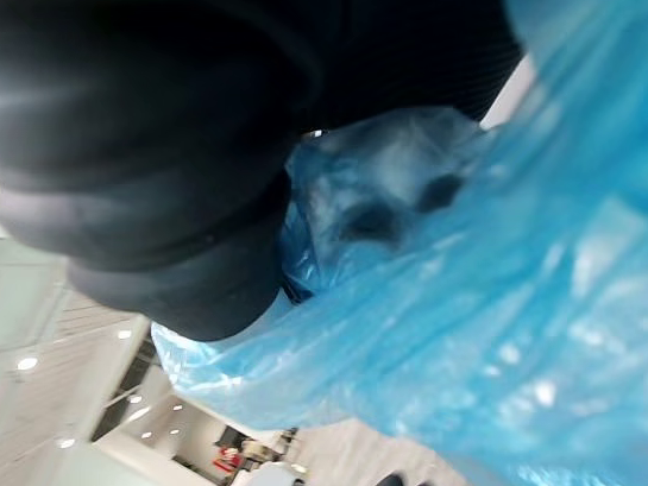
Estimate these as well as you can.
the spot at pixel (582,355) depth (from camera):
86 mm.
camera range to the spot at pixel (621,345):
84 mm.
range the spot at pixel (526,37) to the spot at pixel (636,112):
35 mm.
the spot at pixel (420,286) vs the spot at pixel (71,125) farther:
The spot at pixel (420,286).
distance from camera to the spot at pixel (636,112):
94 mm.
